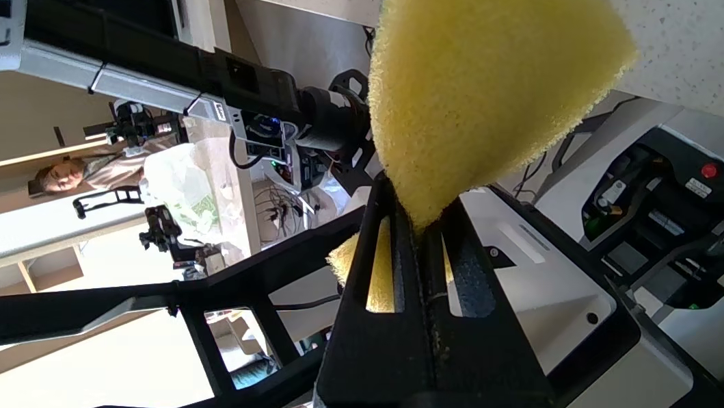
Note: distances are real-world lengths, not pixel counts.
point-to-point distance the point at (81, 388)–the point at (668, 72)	3.73 m
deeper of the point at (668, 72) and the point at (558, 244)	the point at (558, 244)
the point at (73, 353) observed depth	3.12 m
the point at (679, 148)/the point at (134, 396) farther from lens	the point at (134, 396)
